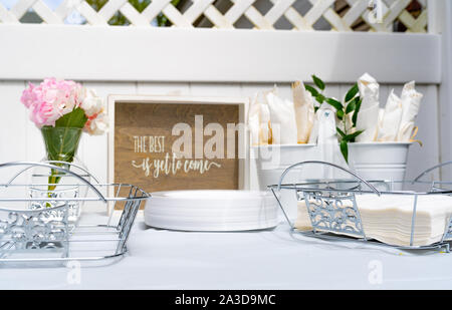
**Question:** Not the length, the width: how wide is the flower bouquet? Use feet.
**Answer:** 0.5 ft

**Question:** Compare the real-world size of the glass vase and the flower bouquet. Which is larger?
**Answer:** the flower bouquet

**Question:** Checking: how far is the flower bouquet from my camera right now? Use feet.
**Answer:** 4.3 ft

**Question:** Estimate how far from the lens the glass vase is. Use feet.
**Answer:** 4.3 ft

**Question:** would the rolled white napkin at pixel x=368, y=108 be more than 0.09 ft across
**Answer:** yes

